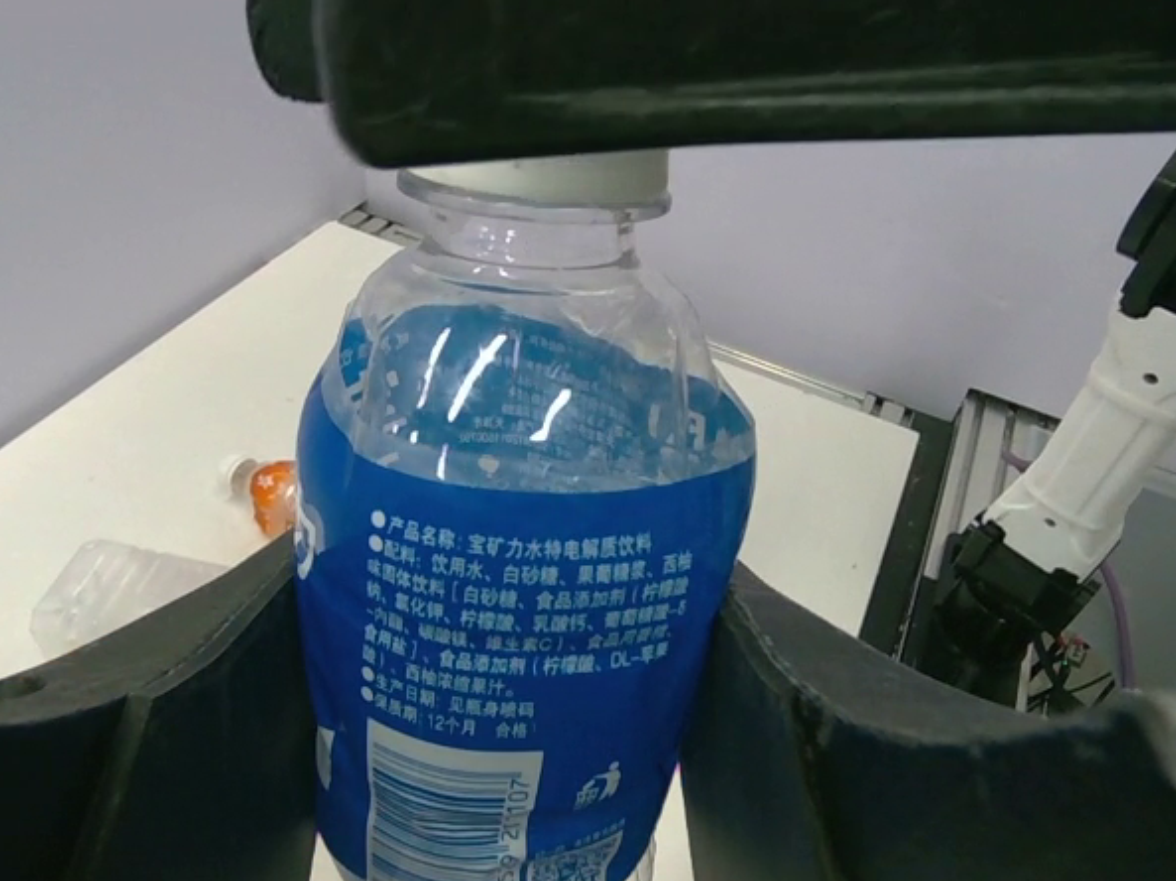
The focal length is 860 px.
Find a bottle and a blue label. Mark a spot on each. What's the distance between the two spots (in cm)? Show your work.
Bottle: at (528, 427), depth ~ 8.7 cm
Blue label: at (504, 610), depth ~ 8.8 cm
Gap across the image ~ 1.9 cm
Depth gap = 8.8 - 8.7 = 0.1 cm
Distance = sqrt(gap across the image**2 + depth gap**2) = sqrt(1.9**2 + 0.1**2) = 1.9 cm
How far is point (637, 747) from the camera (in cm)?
10.2
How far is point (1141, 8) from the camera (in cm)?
6.6
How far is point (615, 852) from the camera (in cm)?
11.2
